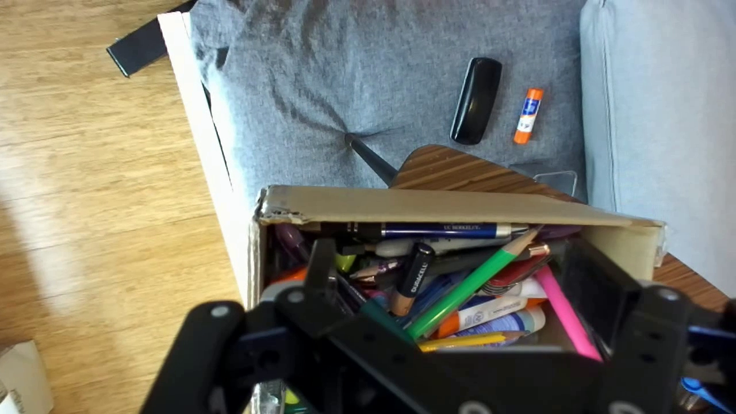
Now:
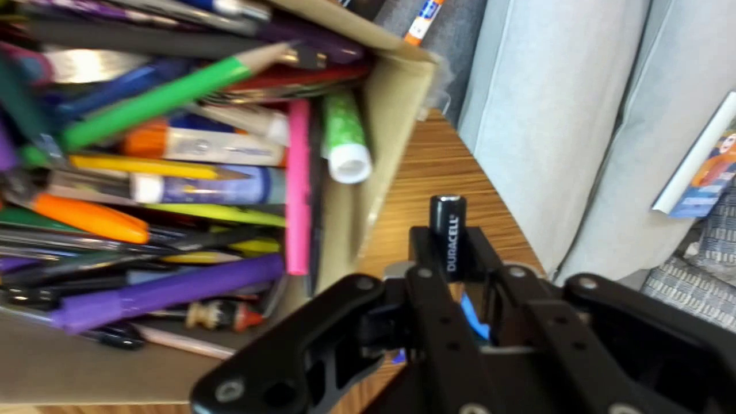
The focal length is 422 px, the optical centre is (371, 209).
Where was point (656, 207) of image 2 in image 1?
out of view
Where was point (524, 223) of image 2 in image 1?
[697, 271]
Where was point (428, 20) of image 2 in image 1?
[532, 116]
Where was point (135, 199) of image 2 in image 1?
hidden
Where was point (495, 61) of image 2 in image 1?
[610, 130]
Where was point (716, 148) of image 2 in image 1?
out of view
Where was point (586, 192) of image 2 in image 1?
out of view
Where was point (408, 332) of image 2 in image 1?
on the gripper
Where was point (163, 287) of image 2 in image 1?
out of view
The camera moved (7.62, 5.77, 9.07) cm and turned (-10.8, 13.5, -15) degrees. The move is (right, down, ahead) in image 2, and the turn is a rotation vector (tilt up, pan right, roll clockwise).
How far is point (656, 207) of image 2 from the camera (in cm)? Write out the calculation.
Match in image 1: out of view, so can't triangulate
Depth: about 94.4 cm
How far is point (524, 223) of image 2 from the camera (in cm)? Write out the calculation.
Match in image 1: (697, 271)
Lens distortion: small
With the camera's turn undone = (697, 271) rotated by (10.8, -13.5, 15) degrees = (543, 247)
Shift in y = 247 - 223 = 24 px
Pixels from centre = 247 - 209 = 38 px
Depth = (focal length * move down - pixels from centre * move ahead) / shift = (422 * 5.77 - 38 * 9.07) / 24 = (2434.94 - 344.66) / 24 = 2090.28 / 24 = 87.1 cm
